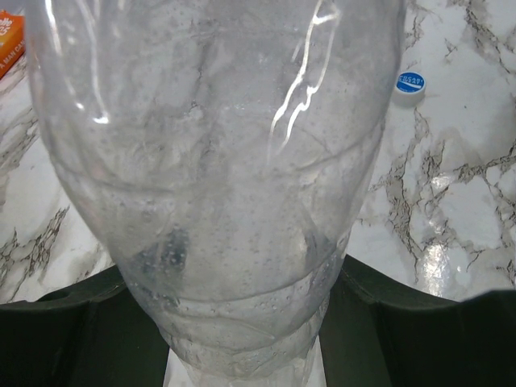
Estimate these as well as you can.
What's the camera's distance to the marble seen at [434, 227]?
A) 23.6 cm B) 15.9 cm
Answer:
A) 23.6 cm
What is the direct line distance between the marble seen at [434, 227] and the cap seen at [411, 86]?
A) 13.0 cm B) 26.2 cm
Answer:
A) 13.0 cm
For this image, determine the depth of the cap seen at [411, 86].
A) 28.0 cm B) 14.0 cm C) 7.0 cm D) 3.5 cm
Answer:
A) 28.0 cm
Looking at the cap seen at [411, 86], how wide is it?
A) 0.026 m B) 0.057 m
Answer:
A) 0.026 m
